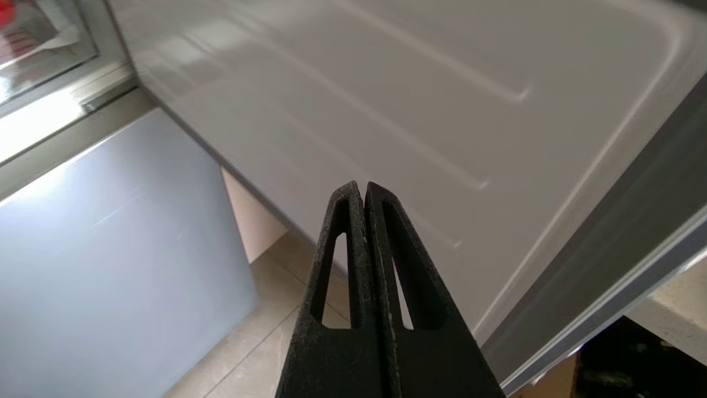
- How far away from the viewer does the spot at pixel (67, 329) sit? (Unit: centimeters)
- It's about 68.1 cm away.
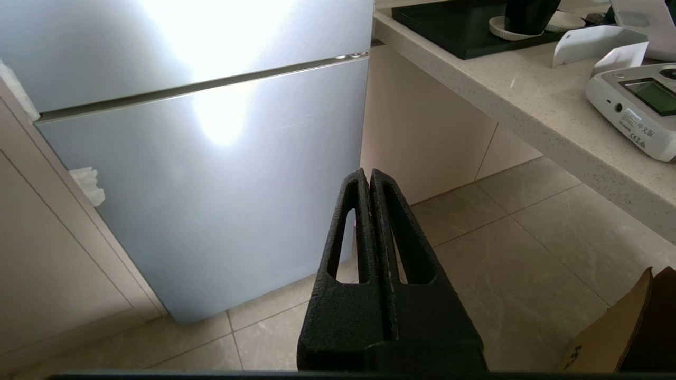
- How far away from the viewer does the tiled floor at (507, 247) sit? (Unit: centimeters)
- It's about 136.3 cm away.
